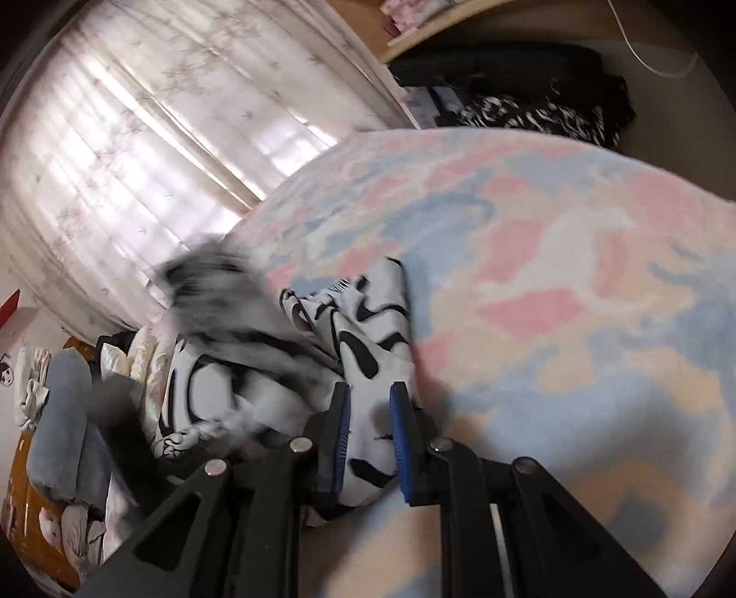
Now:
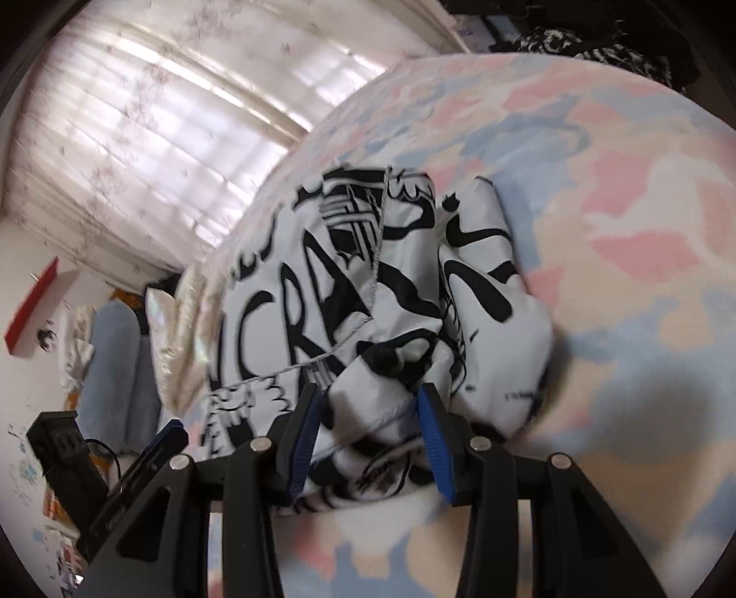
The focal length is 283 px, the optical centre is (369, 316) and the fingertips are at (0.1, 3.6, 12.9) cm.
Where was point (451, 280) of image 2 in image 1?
[341, 347]
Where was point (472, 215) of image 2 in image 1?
[376, 294]
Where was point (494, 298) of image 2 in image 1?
[368, 360]
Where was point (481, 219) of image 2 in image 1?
[382, 297]
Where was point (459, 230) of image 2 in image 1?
[366, 308]
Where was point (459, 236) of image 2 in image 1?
[365, 314]
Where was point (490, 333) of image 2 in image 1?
[361, 389]
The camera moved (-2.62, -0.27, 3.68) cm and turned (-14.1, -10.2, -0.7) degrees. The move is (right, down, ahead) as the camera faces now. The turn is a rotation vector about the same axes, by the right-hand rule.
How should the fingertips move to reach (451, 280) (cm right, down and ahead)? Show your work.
In image 1: (341, 347)
Lens distortion: small
With the camera's turn undone = (341, 347) rotated by (14.1, 10.2, 0.7) degrees = (392, 277)
Parallax in x = 392 − 451 = -59 px
Pixels from centre = 392 − 369 = 23 px
Depth = (focal length × move right − pixels from centre × move ahead) / parallax = (283 × (-2.62) − 23 × 3.68) / (-59) = (-741.46 − 84.64) / (-59) = -826.1 / (-59) = 14.0 cm
Right of the camera = (x − centre x) × depth / focal length = (451 − 369) × 14.0 / 283 = 4.1 cm
Down from the camera = (y − centre y) × depth / focal length = (280 − 316) × 14.0 / 283 = -1.8 cm
From the fingertips = (right, down, depth) − fingertips = (4.1, -1.8, 14.0) − (0.1, 3.6, 12.9) = (4.0, -5.4, 1.1) cm
Would the fingertips close on that exact spot? no
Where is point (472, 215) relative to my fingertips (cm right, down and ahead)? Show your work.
In image 1: (376, 294)
Lens distortion: too large to triangulate
Depth ≈ 18.7 cm
Right of the camera ≈ 7.5 cm
Down from the camera ≈ -7.3 cm
From the fingertips = (right, down, depth) − fingertips = (7.5, -7.3, 18.7) − (0.1, 3.6, 12.9) = (7.4, -10.9, 5.8) cm
Would the fingertips close on that exact spot? no
